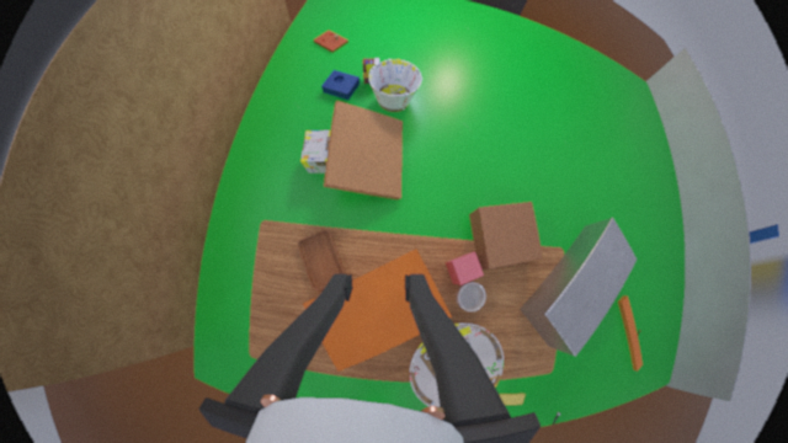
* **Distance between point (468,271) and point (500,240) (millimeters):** 75
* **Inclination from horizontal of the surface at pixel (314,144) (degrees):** 0
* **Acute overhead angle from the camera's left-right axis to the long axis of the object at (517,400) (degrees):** 11
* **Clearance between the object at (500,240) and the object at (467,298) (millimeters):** 26
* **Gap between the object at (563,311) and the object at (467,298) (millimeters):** 85
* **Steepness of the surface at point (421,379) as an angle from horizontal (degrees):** 40
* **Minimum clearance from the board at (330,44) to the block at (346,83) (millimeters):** 85
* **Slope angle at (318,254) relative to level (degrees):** 0
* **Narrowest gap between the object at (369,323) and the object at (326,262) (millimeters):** 7
